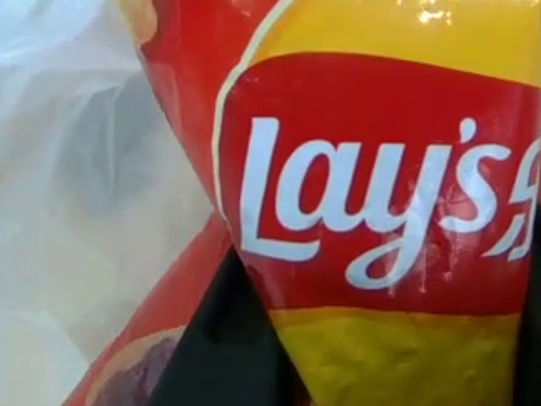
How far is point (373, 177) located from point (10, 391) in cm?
18.8

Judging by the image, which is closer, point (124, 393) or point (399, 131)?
point (399, 131)

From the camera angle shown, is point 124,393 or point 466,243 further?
point 124,393

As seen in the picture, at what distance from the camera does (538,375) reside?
7.7 centimetres

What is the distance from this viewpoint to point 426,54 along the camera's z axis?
0.064 m

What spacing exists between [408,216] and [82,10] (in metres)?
0.131

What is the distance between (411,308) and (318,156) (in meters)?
0.025

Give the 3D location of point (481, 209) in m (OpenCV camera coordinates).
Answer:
(0.028, 0.001, 0.070)

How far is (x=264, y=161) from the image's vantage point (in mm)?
73

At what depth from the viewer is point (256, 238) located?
0.078 meters

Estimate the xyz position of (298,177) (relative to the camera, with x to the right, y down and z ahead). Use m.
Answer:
(0.004, -0.003, 0.073)

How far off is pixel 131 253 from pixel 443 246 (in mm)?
212

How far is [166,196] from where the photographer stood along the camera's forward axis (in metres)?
0.269

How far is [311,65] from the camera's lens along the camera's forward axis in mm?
68

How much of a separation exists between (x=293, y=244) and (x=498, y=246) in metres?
0.028

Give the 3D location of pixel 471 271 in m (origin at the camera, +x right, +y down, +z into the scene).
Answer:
(0.028, 0.010, 0.073)

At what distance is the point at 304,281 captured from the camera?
0.077m

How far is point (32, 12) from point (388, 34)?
0.129 metres

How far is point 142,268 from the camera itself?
265 millimetres

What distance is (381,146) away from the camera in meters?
0.068

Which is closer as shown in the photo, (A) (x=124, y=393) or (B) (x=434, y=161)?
(B) (x=434, y=161)
